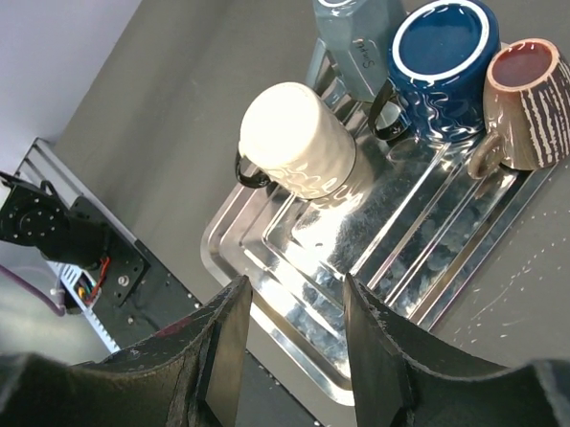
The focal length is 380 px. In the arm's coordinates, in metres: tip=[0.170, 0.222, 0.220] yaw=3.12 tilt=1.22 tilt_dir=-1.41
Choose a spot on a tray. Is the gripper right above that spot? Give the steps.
Tray: pixel (409, 225)
Where the gripper would land: (401, 320)
Error right in the picture ≈ 0.014 m
Error up in the picture ≈ 0.085 m
Picture right, in the arm's axes = (cos(yaw), sin(yaw)) = (cos(3.12), sin(3.12)) = (-1.000, 0.022)
Picture up, in the arm's axes = (-sin(yaw), cos(yaw)) = (-0.022, -1.000)
Move = error right · picture right + error up · picture up = 0.014 · (-1.000, 0.022) + 0.085 · (-0.022, -1.000) = (-0.016, -0.085) m
New position = tip + move = (0.170, 0.222) + (-0.016, -0.085) = (0.154, 0.137) m
Distance to move = √((-0.016)² + (-0.085)²) = 0.086 m
Lined up (within 0.02 m)? 0.086 ≥ 0.02, so no
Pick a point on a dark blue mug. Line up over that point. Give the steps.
Dark blue mug: pixel (444, 47)
Where the gripper would land: (401, 320)
Error right in the picture ≈ 0.065 m
Error up in the picture ≈ 0.193 m
Picture right, in the arm's axes = (cos(yaw), sin(yaw)) = (cos(3.12), sin(3.12)) = (-1.000, 0.022)
Picture up, in the arm's axes = (-sin(yaw), cos(yaw)) = (-0.022, -1.000)
Move = error right · picture right + error up · picture up = 0.065 · (-1.000, 0.022) + 0.193 · (-0.022, -1.000) = (-0.069, -0.192) m
New position = tip + move = (0.170, 0.222) + (-0.069, -0.192) = (0.101, 0.030) m
Distance to move = √((-0.069)² + (-0.192)²) = 0.204 m
Already lined up (within 0.02 m)? 0.204 ≥ 0.02, so no
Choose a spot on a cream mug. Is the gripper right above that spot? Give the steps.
Cream mug: pixel (294, 139)
Where the gripper would land: (401, 320)
Error right in the picture ≈ -0.061 m
Error up in the picture ≈ 0.146 m
Picture right, in the arm's axes = (cos(yaw), sin(yaw)) = (cos(3.12), sin(3.12)) = (-1.000, 0.022)
Picture up, in the arm's axes = (-sin(yaw), cos(yaw)) = (-0.022, -1.000)
Move = error right · picture right + error up · picture up = -0.061 · (-1.000, 0.022) + 0.146 · (-0.022, -1.000) = (0.058, -0.147) m
New position = tip + move = (0.170, 0.222) + (0.058, -0.147) = (0.228, 0.075) m
Distance to move = √(0.058² + (-0.147)²) = 0.158 m
Lined up (within 0.02 m)? 0.158 ≥ 0.02, so no
